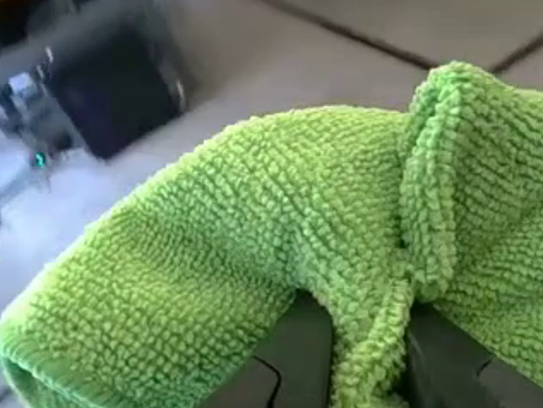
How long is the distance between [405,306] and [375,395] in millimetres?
16

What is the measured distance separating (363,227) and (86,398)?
5.9 centimetres

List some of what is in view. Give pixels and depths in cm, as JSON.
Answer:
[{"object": "green towel", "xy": [374, 342], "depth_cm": 8.6}]

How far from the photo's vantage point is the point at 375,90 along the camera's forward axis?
8.119 ft

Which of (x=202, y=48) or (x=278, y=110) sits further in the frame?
(x=202, y=48)

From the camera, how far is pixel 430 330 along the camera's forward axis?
0.274ft

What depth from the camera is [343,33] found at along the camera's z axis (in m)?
3.040

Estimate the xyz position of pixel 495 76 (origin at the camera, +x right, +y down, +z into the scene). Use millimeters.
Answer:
(927, -526, 2243)

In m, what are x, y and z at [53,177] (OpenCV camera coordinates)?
(-1.103, -0.133, 2.903)

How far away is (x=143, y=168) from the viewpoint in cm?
265.1

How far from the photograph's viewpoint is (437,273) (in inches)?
3.62

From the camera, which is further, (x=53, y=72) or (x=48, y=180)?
(x=48, y=180)

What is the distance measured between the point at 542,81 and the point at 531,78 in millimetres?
52

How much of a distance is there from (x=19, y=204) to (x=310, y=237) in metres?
2.991

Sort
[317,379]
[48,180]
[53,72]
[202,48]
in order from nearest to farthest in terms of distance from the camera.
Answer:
1. [317,379]
2. [53,72]
3. [48,180]
4. [202,48]

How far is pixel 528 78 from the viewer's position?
215.4 cm

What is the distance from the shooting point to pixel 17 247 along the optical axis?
2.513m

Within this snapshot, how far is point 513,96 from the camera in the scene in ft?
0.339
